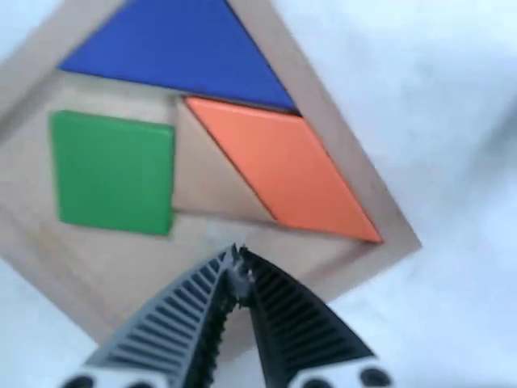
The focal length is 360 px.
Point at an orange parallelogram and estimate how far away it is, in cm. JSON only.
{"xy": [283, 170], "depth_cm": 11.2}
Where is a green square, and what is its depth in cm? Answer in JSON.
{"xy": [114, 173], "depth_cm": 11.4}
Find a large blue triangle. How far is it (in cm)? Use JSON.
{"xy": [178, 44], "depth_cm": 9.9}
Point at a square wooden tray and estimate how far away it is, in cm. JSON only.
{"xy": [355, 186], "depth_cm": 11.5}
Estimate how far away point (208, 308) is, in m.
0.096
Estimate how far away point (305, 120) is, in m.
0.107
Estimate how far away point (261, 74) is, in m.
0.102
